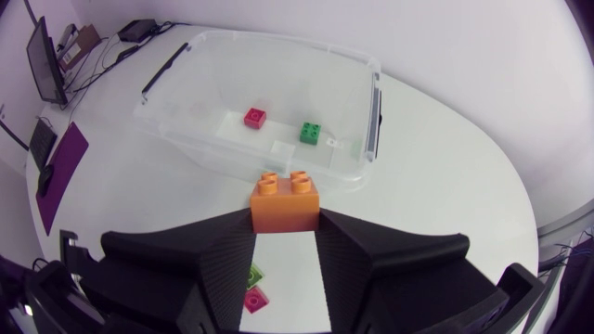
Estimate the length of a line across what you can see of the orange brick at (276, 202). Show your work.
Physical size ≈ 3.1 cm
Edges: (250, 203), (318, 201)
Size in pixels = √((318 − 250)² + (203 − 201)²) = 68 px
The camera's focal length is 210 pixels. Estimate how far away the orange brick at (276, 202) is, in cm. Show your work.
Depth = focal length × physical size / size in pixels = 210 × 3.1 / 68 = 9.6 cm
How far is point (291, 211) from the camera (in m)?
0.093
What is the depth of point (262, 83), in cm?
33.9
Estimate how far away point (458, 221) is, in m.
0.302
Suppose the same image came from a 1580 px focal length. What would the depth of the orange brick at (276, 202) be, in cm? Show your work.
Depth = focal length × physical size / size in pixels = 1580 × 3.1 / 68 = 72.0 cm
